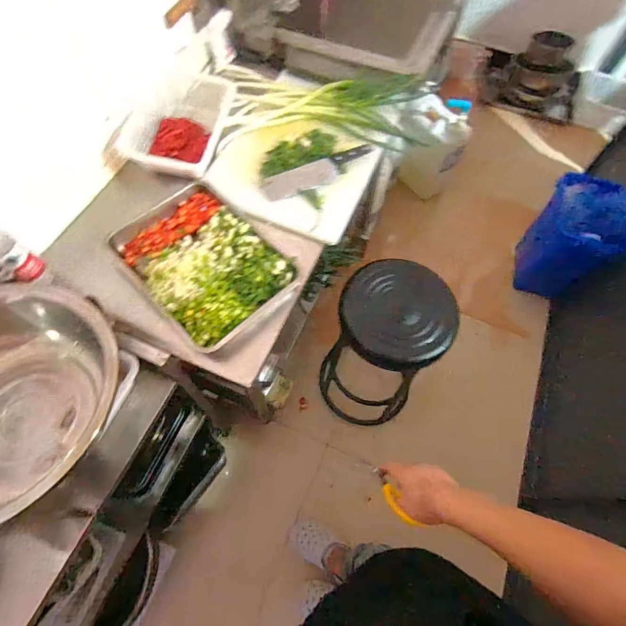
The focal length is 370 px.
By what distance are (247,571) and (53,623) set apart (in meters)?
0.511

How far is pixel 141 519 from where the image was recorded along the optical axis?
0.987 meters

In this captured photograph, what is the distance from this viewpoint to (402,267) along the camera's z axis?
1.003 metres

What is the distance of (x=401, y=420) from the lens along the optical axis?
1.434 metres

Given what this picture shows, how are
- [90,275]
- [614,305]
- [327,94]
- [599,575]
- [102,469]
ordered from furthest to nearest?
[614,305]
[327,94]
[90,275]
[102,469]
[599,575]

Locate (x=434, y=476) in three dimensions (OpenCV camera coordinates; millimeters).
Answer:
(179, 240, 544)

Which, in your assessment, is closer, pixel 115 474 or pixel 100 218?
pixel 115 474

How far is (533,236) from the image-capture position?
172.9 cm

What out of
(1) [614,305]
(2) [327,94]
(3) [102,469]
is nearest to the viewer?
(3) [102,469]

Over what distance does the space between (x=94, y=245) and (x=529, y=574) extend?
103.0 cm

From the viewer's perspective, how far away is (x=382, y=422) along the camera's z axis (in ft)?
4.735

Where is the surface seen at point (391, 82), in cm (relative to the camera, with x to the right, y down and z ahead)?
(22.8, -66.6, 106.6)

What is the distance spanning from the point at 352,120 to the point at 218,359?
2.509ft

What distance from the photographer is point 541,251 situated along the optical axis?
5.560 feet

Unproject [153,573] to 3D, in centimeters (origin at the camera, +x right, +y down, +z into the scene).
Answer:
(-44.4, 72.5, 102.8)

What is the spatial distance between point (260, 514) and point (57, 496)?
0.656 meters

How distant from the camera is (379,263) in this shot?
1.010m

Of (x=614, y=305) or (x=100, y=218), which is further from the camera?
(x=614, y=305)

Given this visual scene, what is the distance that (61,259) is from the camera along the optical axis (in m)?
0.856

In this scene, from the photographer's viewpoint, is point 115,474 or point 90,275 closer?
point 115,474

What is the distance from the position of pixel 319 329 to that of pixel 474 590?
1014 millimetres

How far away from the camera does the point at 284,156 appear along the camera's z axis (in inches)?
37.93

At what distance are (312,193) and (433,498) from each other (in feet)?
2.359
